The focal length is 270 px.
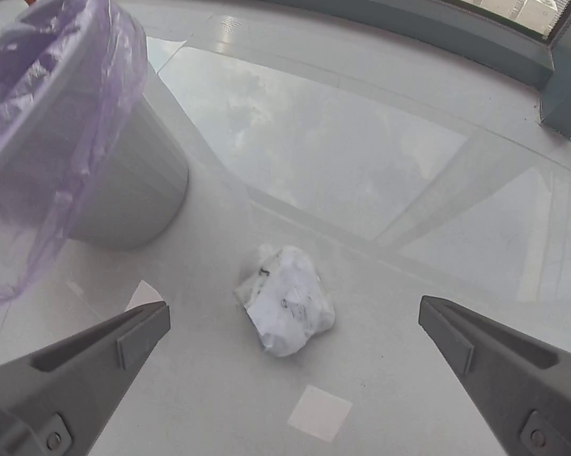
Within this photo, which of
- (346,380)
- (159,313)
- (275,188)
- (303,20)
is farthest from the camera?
(303,20)

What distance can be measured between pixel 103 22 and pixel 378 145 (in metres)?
0.323

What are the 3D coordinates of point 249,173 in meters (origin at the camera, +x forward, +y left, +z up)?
(0.347, 0.047, 0.070)

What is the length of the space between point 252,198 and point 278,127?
0.107m

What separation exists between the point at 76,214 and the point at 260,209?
202 millimetres

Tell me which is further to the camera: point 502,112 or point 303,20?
point 303,20

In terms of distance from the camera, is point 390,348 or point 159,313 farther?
point 390,348

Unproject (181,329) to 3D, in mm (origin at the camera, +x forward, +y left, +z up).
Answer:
(312, 120, -121)

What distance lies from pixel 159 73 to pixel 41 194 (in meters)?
0.380

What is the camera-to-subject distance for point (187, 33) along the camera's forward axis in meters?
0.436

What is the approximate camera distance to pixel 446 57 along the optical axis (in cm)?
35.2

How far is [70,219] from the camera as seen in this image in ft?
0.554

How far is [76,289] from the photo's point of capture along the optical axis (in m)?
0.338

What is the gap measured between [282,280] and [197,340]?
0.140 meters

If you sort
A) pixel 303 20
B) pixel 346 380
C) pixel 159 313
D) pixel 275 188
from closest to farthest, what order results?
pixel 159 313 < pixel 346 380 < pixel 275 188 < pixel 303 20

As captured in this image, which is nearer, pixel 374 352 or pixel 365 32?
pixel 374 352

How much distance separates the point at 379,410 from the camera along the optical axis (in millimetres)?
268

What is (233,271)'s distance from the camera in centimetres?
32.1

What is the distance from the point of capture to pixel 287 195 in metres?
0.334

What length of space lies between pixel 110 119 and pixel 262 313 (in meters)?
0.178

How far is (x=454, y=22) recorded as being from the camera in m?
0.311

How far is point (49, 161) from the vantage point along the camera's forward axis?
0.137 meters

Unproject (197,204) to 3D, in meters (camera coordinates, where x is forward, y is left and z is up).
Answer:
(0.345, 0.113, 0.027)
